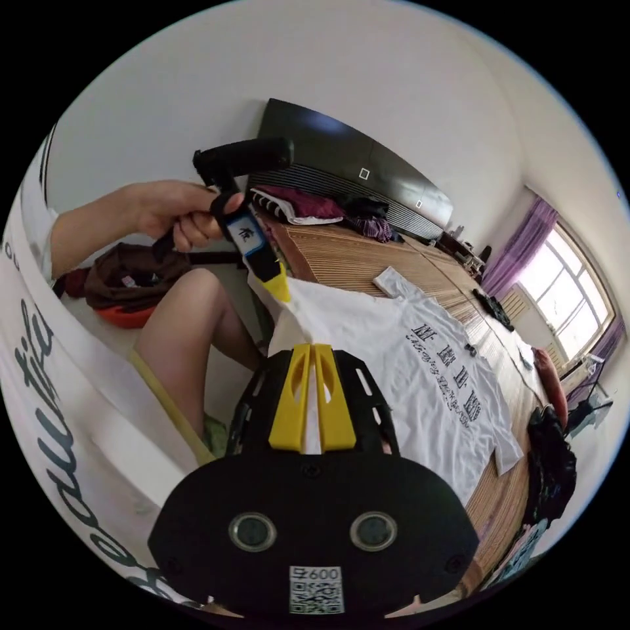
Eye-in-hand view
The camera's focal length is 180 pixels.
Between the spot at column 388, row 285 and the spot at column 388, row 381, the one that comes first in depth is the spot at column 388, row 381.
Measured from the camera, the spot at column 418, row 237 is 61.0 in away.
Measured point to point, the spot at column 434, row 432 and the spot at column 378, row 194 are 54.4 in apart.
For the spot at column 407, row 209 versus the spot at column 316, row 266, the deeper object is the spot at column 407, row 209.
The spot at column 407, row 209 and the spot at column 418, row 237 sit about 16.2 in from each other.
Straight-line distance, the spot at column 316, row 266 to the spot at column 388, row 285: 9.6 in.
